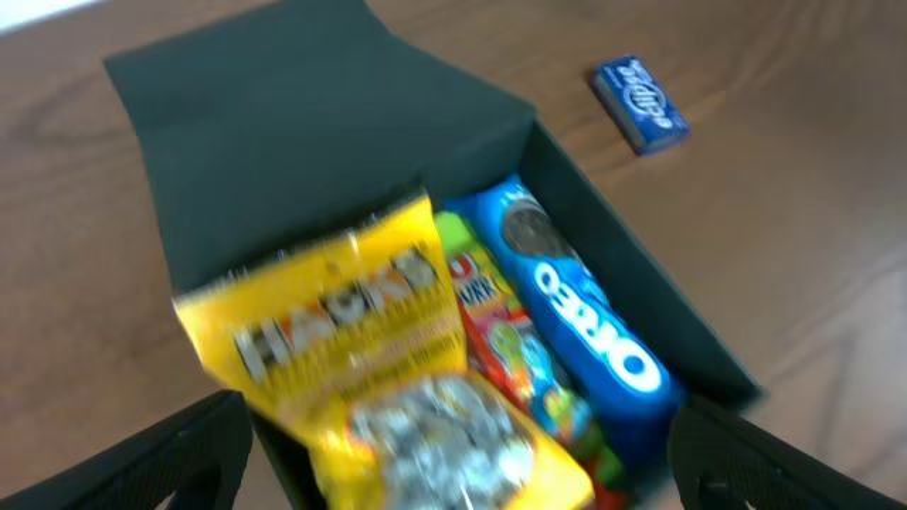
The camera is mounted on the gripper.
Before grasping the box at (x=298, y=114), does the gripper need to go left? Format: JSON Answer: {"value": true}
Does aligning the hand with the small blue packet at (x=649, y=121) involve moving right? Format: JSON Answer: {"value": true}
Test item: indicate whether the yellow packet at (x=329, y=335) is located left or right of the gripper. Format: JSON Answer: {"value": "left"}
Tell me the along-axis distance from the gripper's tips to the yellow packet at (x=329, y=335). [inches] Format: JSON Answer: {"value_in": 3.3}
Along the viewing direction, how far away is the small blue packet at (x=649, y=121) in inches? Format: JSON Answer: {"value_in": 13.3}
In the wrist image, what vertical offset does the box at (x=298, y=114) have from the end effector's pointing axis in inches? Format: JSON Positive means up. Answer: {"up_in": 1.0}
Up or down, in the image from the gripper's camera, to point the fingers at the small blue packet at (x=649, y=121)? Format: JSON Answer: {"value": "up"}
